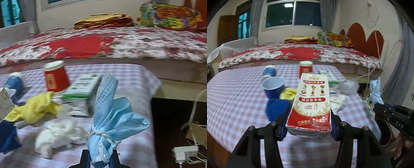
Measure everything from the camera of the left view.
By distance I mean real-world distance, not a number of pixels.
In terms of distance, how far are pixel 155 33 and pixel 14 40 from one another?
150.0 cm

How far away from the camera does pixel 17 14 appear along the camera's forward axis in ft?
7.782

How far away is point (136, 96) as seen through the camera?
32.0cm

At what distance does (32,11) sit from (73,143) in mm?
2421

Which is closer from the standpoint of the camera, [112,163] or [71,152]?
[112,163]

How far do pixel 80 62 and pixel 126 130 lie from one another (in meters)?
0.494

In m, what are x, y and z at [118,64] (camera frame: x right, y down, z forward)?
(0.054, -0.071, 0.520)

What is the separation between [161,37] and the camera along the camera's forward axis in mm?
602

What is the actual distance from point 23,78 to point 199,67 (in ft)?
2.158

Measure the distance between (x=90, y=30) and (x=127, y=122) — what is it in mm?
998

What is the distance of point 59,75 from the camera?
0.341 m

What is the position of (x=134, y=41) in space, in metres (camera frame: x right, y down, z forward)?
(0.120, -0.172, 0.544)

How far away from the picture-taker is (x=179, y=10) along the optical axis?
109.9 centimetres

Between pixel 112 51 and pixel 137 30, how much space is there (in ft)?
1.246

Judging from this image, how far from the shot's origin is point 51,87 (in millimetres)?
345

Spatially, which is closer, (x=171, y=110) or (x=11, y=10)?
(x=171, y=110)

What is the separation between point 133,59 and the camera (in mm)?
542

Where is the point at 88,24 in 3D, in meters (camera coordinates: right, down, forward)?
(-0.119, -0.525, 1.173)

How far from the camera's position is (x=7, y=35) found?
51.22 inches

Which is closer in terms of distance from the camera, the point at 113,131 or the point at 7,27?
the point at 113,131

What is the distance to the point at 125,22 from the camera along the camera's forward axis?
42.86 inches

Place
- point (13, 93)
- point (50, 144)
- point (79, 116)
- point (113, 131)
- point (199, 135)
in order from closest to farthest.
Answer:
point (113, 131) < point (50, 144) < point (79, 116) < point (13, 93) < point (199, 135)

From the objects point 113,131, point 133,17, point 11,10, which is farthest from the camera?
point 11,10
